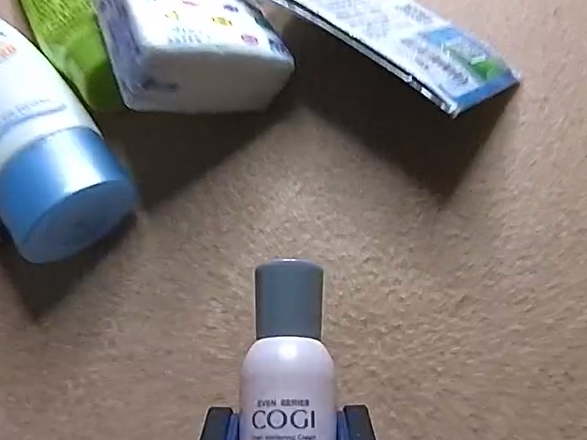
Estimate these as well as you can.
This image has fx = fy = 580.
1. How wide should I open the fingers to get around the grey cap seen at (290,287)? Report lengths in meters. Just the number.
0.014
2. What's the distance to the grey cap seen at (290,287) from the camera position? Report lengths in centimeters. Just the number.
11.9
